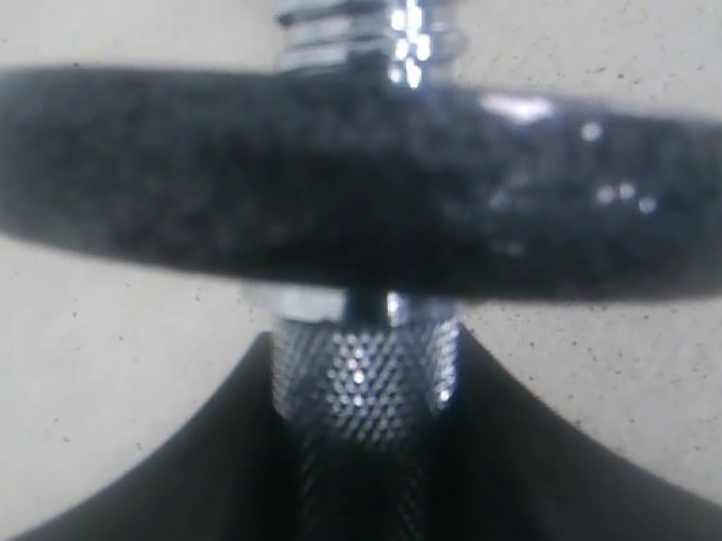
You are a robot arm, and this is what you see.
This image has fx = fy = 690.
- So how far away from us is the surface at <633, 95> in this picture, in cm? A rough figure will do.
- 19 cm
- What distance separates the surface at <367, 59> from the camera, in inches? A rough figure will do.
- 3 in
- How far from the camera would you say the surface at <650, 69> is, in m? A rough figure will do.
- 0.19 m
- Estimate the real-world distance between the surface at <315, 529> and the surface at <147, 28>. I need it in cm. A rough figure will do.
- 22 cm
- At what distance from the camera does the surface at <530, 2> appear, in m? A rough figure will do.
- 0.21 m
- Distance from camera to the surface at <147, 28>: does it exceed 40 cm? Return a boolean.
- false
